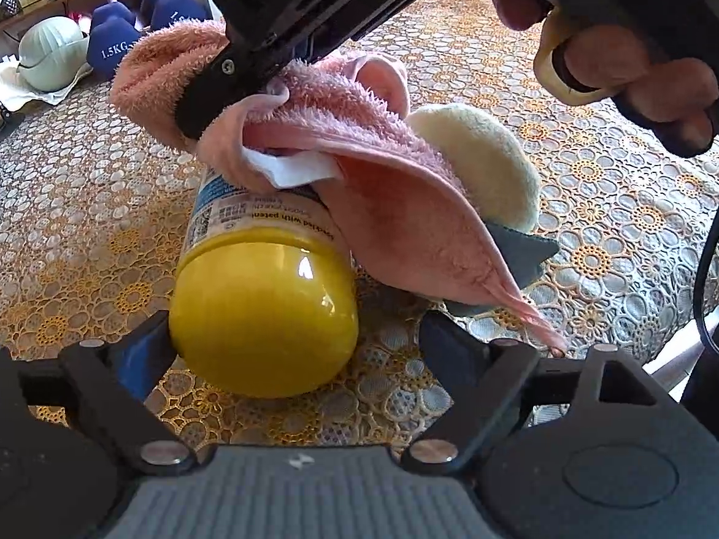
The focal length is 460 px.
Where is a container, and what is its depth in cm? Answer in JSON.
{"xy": [264, 314], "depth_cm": 11.1}
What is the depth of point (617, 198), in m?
0.195
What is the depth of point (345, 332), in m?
0.119
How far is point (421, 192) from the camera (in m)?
0.139
